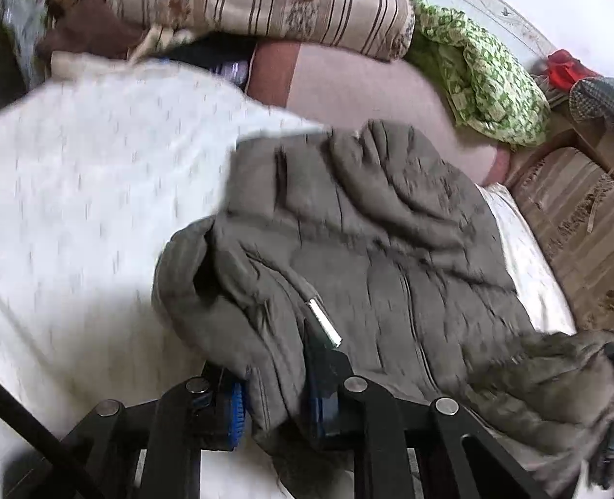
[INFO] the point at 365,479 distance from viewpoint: 5 cm
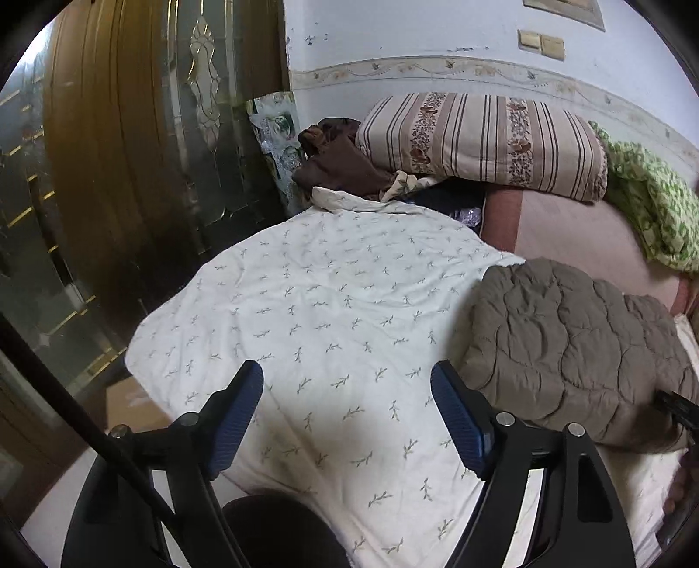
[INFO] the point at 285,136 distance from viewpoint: 91 cm
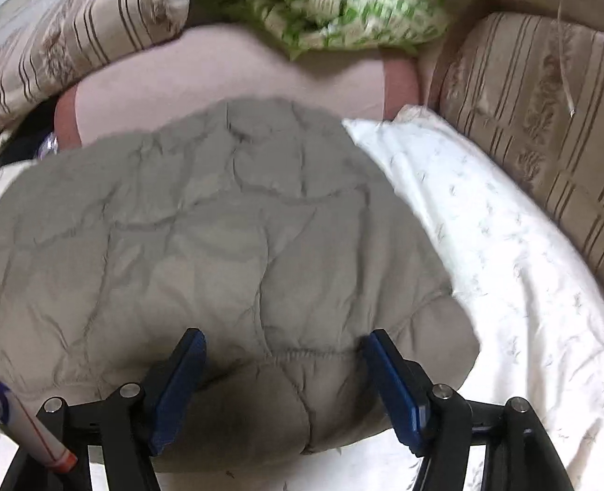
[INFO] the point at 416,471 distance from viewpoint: 13 cm
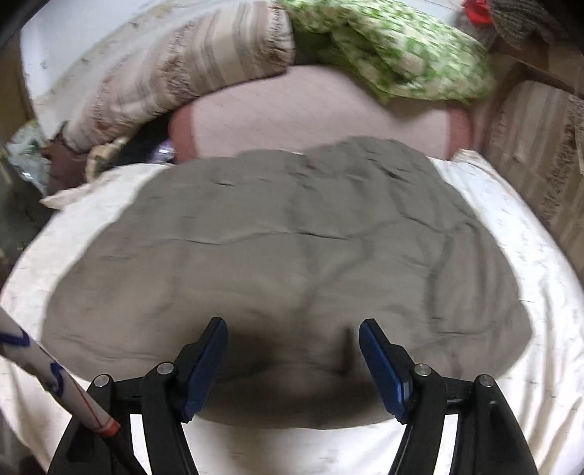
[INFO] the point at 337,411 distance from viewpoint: 11 cm
